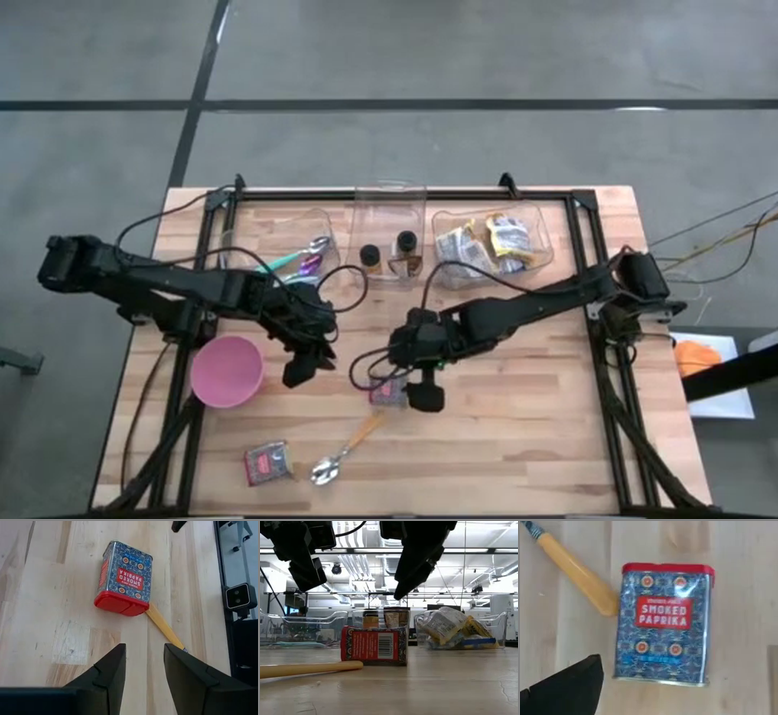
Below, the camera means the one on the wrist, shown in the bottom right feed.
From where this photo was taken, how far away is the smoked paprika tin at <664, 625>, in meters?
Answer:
Around 0.172 metres
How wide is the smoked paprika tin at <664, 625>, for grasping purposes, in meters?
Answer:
Around 0.060 metres
